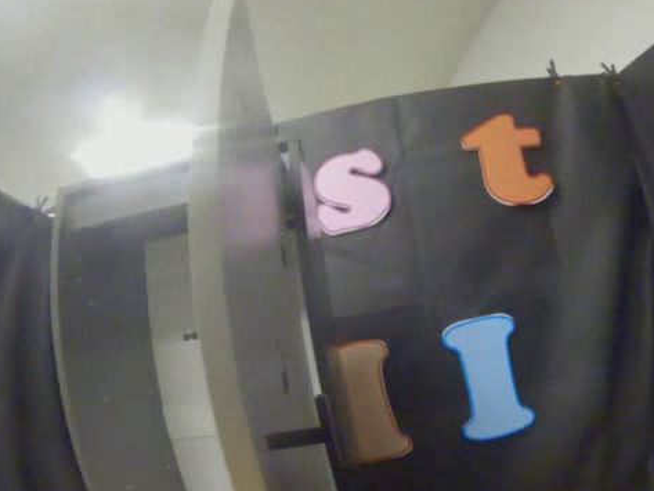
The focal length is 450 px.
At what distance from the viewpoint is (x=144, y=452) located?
0.649 meters

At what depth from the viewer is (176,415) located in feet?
2.536

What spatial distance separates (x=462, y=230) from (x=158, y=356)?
0.684 meters

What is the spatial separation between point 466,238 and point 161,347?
2.197 ft

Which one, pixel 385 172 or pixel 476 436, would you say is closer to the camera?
pixel 476 436

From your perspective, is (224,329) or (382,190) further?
(382,190)

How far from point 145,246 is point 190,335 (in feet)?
0.773

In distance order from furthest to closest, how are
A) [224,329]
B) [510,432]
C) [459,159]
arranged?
[459,159]
[510,432]
[224,329]

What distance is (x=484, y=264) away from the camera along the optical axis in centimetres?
89.5

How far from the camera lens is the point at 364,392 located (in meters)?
0.870

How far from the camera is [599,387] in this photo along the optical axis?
0.728 m

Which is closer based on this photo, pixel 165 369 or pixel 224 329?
pixel 224 329

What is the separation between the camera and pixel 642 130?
31.74 inches

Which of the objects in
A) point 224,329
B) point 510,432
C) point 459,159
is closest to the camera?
point 224,329

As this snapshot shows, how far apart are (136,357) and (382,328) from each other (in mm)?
498

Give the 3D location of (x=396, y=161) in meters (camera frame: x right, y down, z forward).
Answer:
(0.151, -0.227, 1.033)

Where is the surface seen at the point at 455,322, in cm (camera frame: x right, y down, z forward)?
(25.9, 17.9, 88.0)

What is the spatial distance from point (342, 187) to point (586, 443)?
83.0 centimetres

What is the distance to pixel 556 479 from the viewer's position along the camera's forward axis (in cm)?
70.9

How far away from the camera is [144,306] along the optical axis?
32.86 inches

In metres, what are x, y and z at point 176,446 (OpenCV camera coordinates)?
(-0.311, 0.408, 0.754)

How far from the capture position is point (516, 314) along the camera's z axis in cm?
84.5

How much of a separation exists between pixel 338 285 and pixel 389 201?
241 millimetres
